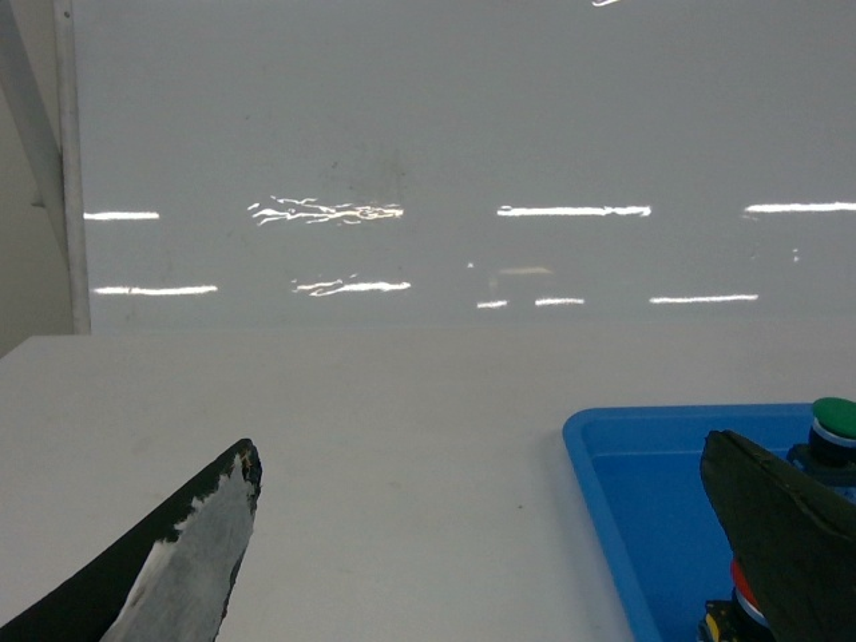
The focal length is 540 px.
the green button left-right offset:
right: 24.1 cm
fingertip plane to the blue tray:
24.3 cm
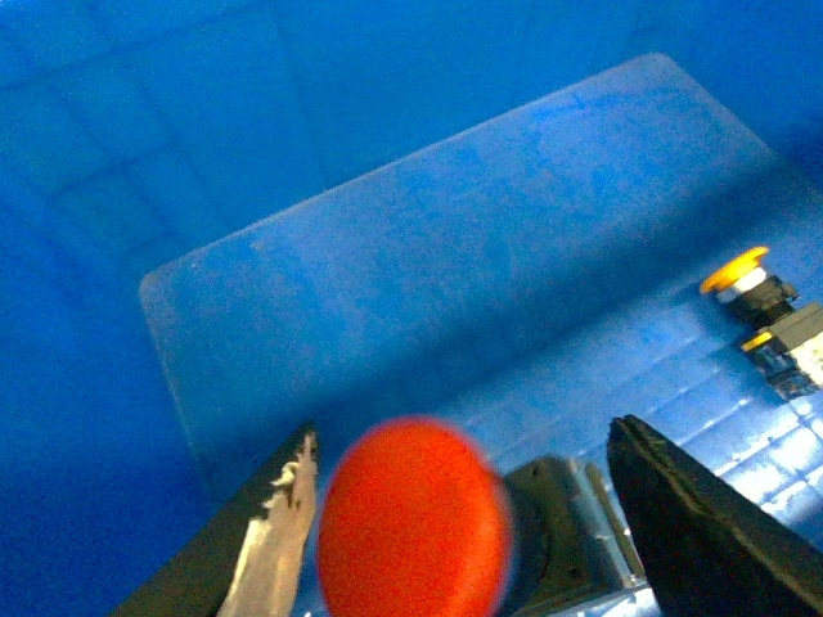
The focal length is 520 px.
the red button left-right offset:
left: 1.0 cm
